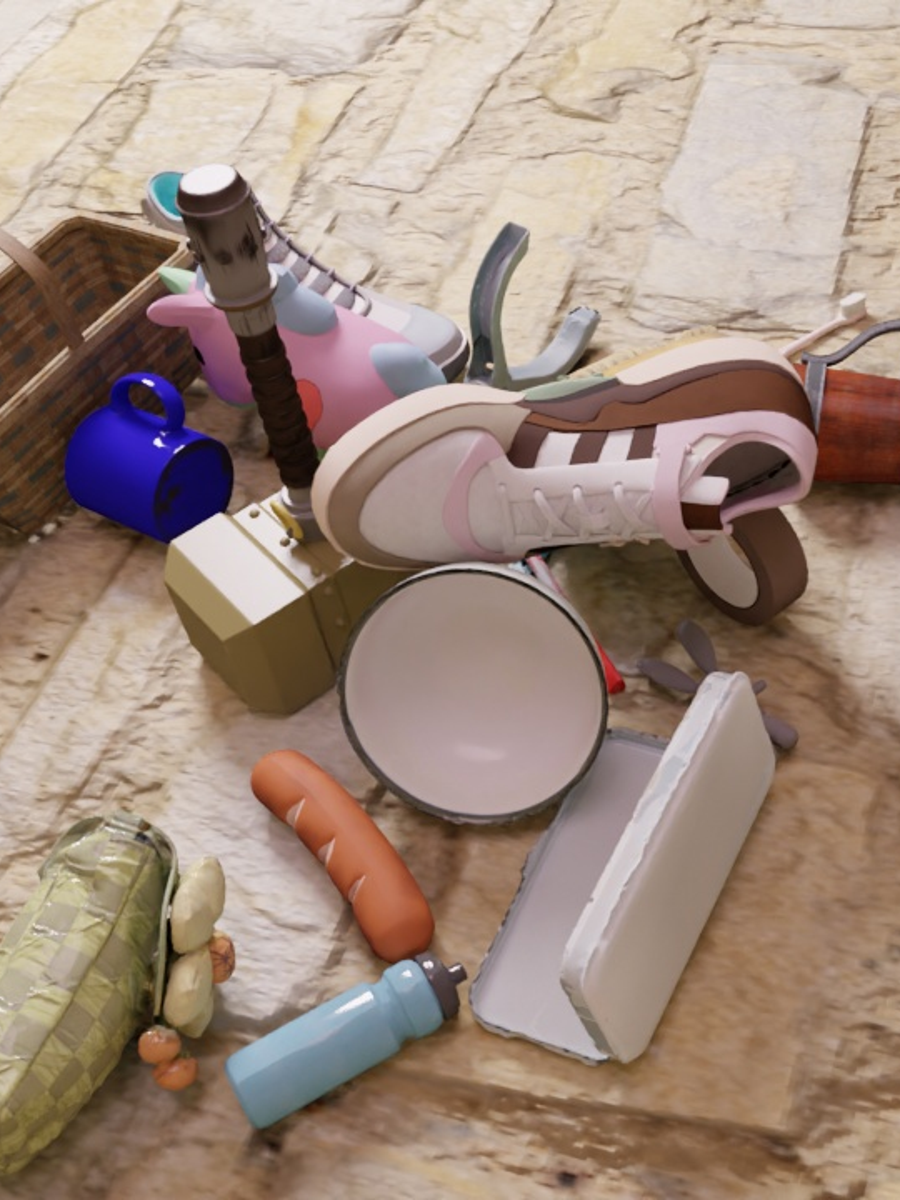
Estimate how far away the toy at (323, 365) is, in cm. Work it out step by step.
Opposite edges: (161, 267), (395, 401)
Actual size ≈ 18.6 cm
Size in pixels = √((395 − 161)² + (401 − 267)²) = 270 px
Focal length ≈ 1530 px
Distance = focal length × actual size ÷ size in pixels = 1530 × 18.6 ÷ 270 = 105.4 cm
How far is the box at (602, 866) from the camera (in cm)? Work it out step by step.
Opposite edges: (721, 671), (543, 1047)
Actual size ≈ 22.0 cm
Size in pixels = √((721 − 543)² + (1047 − 671)²) = 416 px
Distance = focal length × actual size ÷ size in pixels = 1530 × 22.0 ÷ 416 = 80.9 cm
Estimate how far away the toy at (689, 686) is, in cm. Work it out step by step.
Opposite edges: (675, 629), (787, 753)
Actual size ≈ 10.1 cm
Size in pixels = √((787 − 675)² + (753 − 629)²) = 167 px
Distance = focal length × actual size ÷ size in pixels = 1530 × 10.1 ÷ 167 = 92.5 cm
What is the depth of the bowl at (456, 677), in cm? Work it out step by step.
Opposite edges: (338, 692), (609, 692)
Actual size ≈ 15.7 cm
Size in pixels = 609 − 338 = 271 px
Distance = focal length × actual size ÷ size in pixels = 1530 × 15.7 ÷ 271 = 88.6 cm
